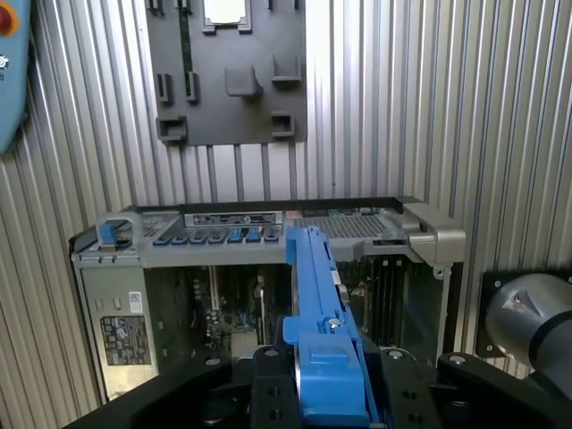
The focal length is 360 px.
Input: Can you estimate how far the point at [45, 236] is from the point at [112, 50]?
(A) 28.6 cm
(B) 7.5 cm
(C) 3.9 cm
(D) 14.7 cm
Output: (A) 28.6 cm
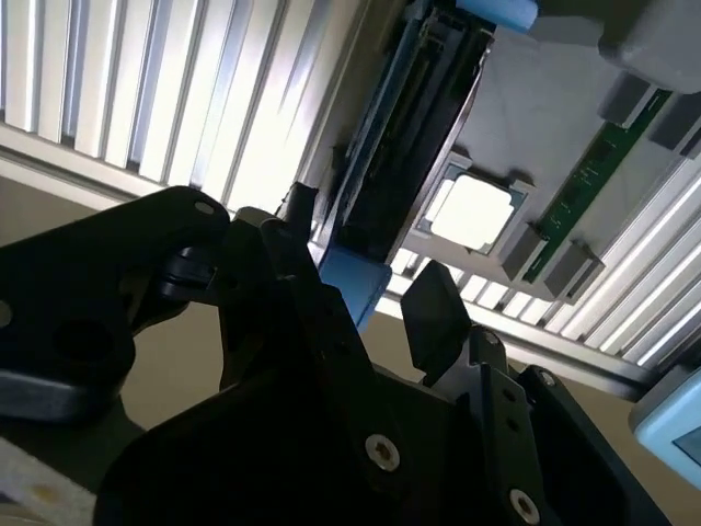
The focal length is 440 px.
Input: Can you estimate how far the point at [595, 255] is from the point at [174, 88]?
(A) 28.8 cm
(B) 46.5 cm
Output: (A) 28.8 cm
